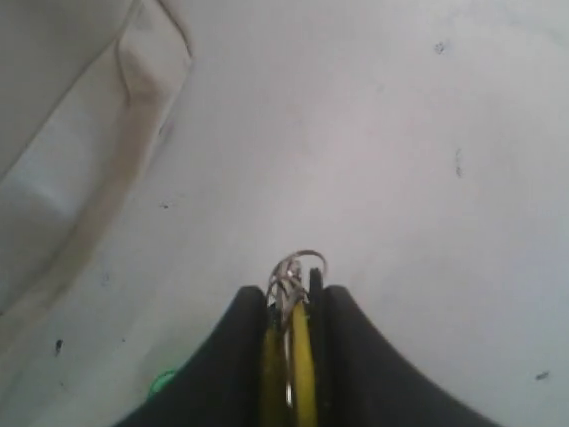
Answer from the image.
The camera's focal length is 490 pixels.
In the comparison between point <115, 294> and point <530, 156>, the closer to the camera is point <115, 294>.
Along the camera's viewing axis, point <422, 117> is 26 cm out.
The range from the camera to point <107, 109> is 20 cm.
Point <115, 294> and point <530, 156> are 22 cm apart.
In camera coordinates, point <533, 64> has a depth of 29 cm.
From the viewpoint of this photo, point <276, 70> is 25 cm away.
